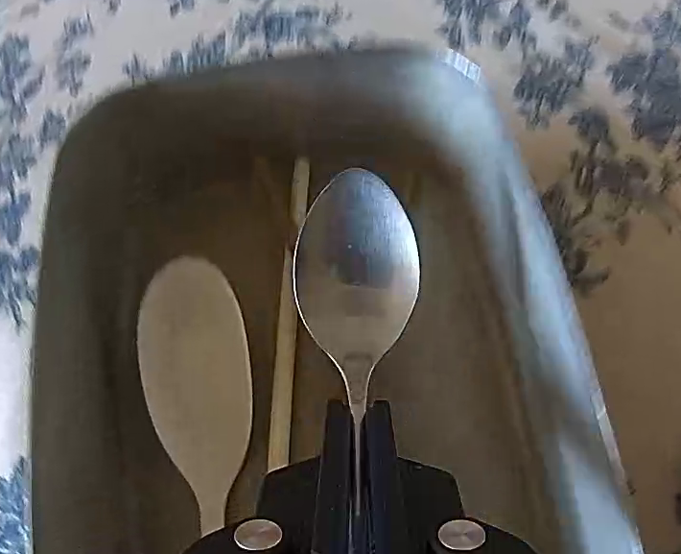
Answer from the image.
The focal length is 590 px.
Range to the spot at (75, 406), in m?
about 0.134 meters
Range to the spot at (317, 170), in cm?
about 20.2 centimeters
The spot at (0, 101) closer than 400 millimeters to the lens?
yep
